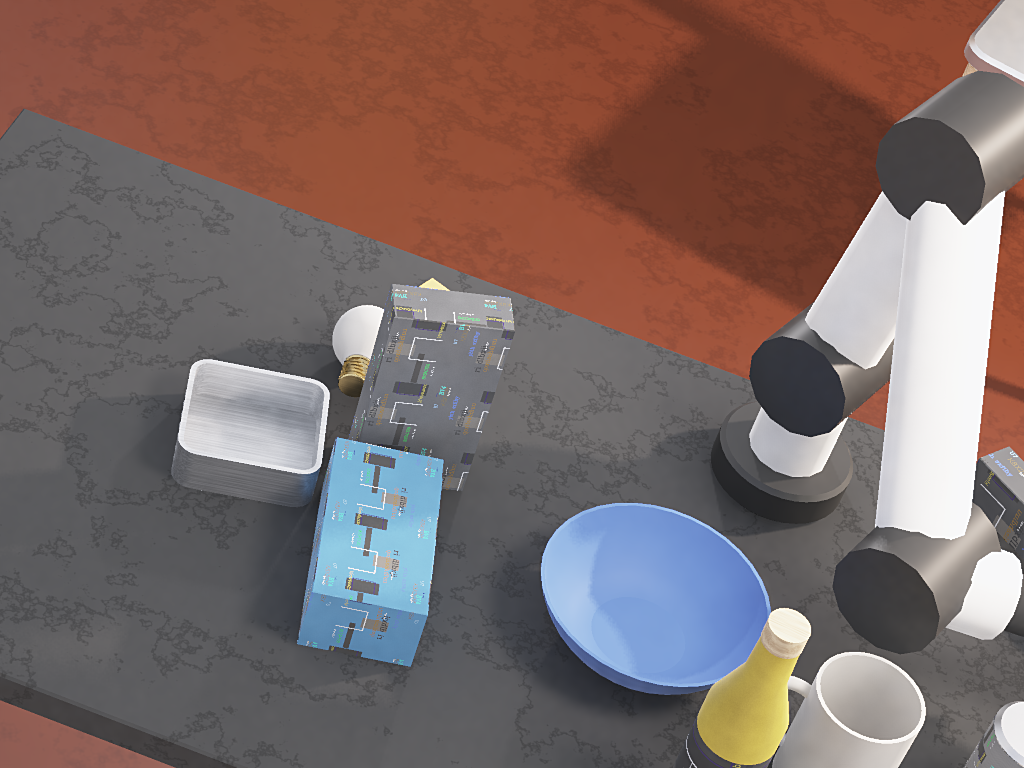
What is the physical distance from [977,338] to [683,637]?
1.097 ft

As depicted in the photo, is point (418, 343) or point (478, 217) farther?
point (478, 217)

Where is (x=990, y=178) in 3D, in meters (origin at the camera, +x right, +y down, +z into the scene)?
(0.348, -0.149, 1.717)

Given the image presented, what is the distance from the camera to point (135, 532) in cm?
181.5

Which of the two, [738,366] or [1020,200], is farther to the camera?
[1020,200]

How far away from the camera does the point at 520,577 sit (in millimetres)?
1878

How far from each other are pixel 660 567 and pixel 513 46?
1978 millimetres

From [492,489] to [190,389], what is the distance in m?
0.260

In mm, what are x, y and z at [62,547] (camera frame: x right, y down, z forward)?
(-340, 124, 1787)

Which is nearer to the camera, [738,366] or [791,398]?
[791,398]

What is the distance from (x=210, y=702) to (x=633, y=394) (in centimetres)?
52.6

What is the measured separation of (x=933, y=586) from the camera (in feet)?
5.671

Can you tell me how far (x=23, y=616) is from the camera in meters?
1.731

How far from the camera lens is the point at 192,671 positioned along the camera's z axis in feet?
5.684

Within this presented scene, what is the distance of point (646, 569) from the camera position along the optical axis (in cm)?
189.7

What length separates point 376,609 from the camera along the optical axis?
1742 mm

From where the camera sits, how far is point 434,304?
5.930 feet

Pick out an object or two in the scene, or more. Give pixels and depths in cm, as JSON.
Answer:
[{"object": "box", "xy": [372, 553], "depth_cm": 177.3}, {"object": "mug", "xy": [860, 707], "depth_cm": 179.8}]
